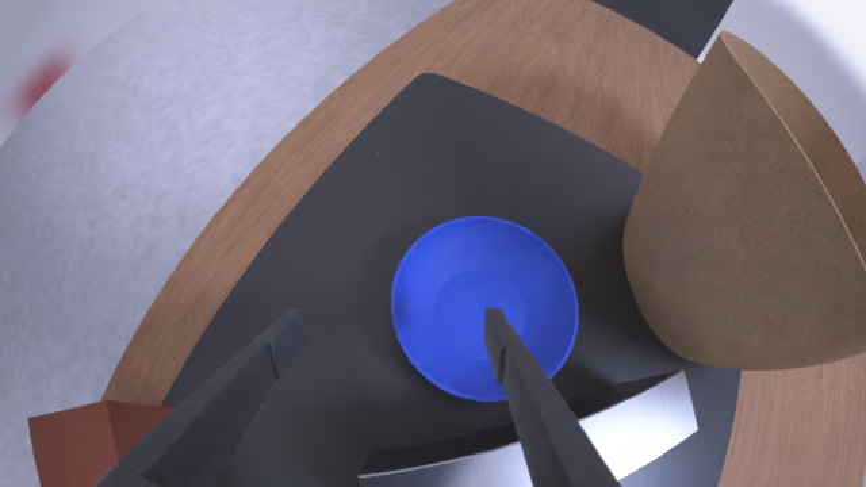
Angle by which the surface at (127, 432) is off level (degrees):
90
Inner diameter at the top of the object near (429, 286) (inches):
4.5
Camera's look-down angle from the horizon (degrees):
62
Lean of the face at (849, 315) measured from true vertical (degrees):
1
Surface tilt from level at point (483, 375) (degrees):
33
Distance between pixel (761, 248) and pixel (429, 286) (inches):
7.7
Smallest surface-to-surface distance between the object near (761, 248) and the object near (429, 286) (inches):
2.4
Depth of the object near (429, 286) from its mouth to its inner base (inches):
1.0
